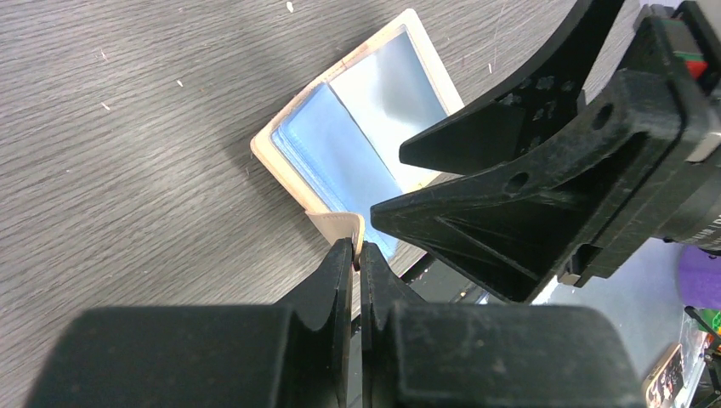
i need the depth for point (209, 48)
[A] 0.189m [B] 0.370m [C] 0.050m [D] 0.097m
[A]
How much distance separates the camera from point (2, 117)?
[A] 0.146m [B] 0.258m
[A]
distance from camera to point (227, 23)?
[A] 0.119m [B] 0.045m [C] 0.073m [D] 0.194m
[D]
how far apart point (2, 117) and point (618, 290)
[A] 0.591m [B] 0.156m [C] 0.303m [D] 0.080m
[A]
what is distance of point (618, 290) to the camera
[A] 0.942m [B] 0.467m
[B]
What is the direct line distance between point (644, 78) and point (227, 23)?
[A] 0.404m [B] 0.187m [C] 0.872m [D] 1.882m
[B]
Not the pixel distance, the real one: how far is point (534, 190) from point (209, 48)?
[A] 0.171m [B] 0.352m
[A]
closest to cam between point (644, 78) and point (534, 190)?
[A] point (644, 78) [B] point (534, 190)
[A]
